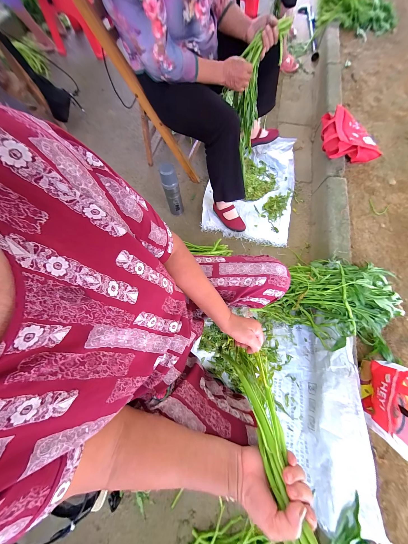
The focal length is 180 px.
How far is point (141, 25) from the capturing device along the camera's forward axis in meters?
0.49

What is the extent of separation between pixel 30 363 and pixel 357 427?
0.90m

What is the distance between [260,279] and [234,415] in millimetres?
288

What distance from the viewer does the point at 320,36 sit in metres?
1.52

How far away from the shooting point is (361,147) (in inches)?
36.06

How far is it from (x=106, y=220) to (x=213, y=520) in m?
1.05

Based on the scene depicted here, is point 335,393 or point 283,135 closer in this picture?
point 335,393

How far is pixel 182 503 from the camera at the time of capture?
655mm

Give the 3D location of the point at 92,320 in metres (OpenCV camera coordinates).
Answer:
(-0.134, 0.058, 0.210)

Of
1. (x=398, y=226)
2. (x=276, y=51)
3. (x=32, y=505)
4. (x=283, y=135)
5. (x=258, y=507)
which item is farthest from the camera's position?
(x=283, y=135)

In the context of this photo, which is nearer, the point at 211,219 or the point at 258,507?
the point at 258,507

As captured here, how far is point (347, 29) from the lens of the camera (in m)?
1.50

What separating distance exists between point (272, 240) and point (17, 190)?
0.97m

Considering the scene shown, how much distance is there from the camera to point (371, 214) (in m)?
0.90

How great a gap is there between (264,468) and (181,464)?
0.13m

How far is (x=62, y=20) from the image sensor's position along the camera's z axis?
144.3 cm

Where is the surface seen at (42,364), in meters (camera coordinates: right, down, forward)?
(-0.150, 0.086, 0.163)

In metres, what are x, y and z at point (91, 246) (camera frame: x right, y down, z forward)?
(-0.124, -0.028, 0.194)

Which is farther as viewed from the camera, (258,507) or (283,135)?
(283,135)

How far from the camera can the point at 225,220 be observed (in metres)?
0.95

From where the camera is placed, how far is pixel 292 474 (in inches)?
10.24

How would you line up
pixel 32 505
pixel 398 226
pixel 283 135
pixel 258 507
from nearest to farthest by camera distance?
pixel 32 505 < pixel 258 507 < pixel 398 226 < pixel 283 135

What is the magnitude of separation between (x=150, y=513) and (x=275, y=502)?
743mm
